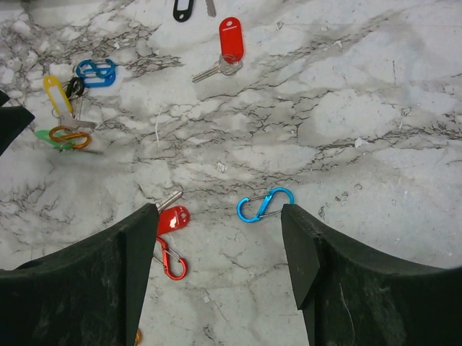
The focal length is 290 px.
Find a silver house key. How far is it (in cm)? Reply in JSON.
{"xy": [228, 68], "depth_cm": 27.6}
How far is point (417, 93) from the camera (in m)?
0.227
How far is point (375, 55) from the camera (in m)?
0.239
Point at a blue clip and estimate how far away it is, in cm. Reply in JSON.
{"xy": [260, 214], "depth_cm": 24.9}
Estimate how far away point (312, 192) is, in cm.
24.3
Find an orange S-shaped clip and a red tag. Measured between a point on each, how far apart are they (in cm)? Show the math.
Orange S-shaped clip: at (167, 252), depth ≈ 26.9 cm
Red tag: at (232, 41), depth ≈ 27.7 cm
Offset in the image plane ≈ 21.3 cm
Depth offset = 27.7 - 26.9 = 0.8 cm
Total distance = √(offset in the image plane² + depth offset²) = √(21.3² + 0.8²) = 21.3 cm
